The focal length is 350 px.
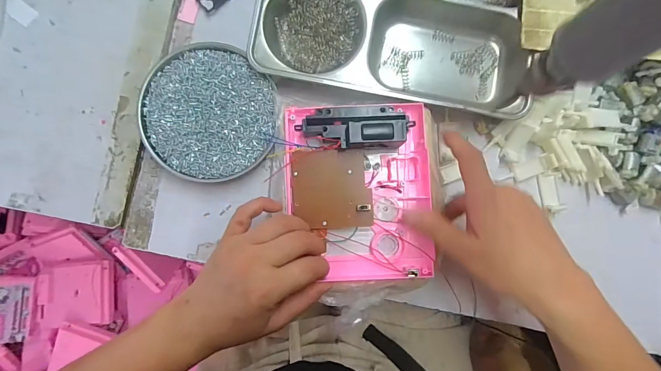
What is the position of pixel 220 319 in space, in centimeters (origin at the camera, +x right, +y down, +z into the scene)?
(-8.5, 10.4, 27.2)

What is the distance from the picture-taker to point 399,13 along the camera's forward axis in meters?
0.371

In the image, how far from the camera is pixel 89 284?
72.4 centimetres

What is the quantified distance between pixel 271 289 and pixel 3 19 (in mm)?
382

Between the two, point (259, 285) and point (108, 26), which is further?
point (108, 26)

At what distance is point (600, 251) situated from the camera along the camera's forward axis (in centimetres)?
38.8

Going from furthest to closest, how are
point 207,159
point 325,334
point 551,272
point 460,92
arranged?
point 325,334
point 460,92
point 207,159
point 551,272

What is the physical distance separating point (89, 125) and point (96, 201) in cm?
7.6

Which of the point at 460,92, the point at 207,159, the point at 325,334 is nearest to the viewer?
the point at 207,159

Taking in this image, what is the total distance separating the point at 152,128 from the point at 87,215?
4.33 inches

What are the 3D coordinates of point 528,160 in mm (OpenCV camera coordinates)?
(212, -27, 377)

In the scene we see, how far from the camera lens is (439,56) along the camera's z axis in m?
0.383

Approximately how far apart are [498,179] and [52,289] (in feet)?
2.826

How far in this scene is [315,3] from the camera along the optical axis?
349 mm

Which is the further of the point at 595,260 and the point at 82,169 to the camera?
the point at 595,260

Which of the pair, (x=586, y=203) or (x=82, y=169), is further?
(x=586, y=203)

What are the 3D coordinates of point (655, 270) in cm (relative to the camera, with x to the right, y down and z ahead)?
(35.3, 9.2, 38.1)

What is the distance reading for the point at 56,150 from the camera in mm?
348

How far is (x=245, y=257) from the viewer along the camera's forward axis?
27.2 cm

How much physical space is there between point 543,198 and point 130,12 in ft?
1.550

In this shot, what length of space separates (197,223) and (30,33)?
0.254 m

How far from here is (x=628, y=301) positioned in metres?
0.385

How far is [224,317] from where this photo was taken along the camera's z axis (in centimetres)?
27.1
